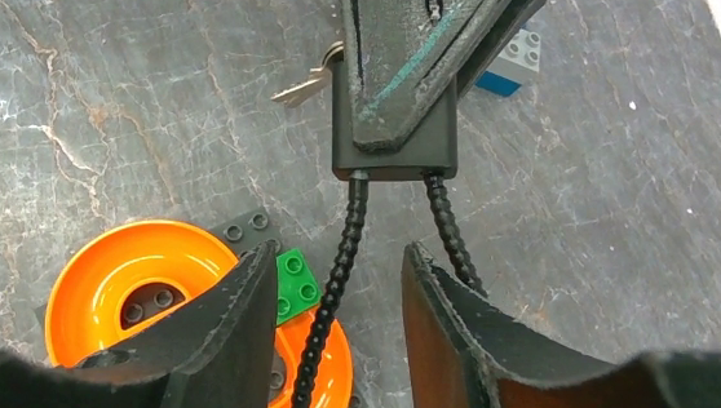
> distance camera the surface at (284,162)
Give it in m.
About 0.344 meters.
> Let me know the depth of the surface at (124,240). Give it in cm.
The surface at (124,240) sits about 27.0 centimeters away.
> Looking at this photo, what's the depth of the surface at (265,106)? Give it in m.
Around 0.350 meters.
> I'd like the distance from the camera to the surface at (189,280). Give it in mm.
Close to 276 millimeters.
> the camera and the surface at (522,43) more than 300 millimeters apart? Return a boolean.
True
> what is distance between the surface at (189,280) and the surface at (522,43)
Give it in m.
0.276 meters or so.
